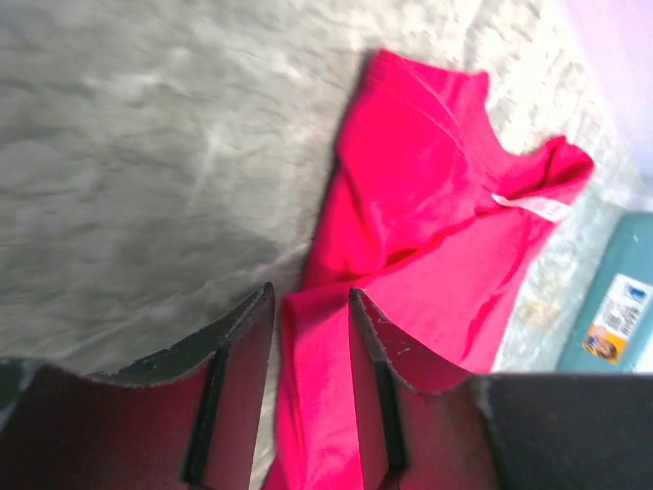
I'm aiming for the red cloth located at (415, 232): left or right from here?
right
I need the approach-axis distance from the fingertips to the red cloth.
1.5 in
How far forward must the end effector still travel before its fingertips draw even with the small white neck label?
3.3 in
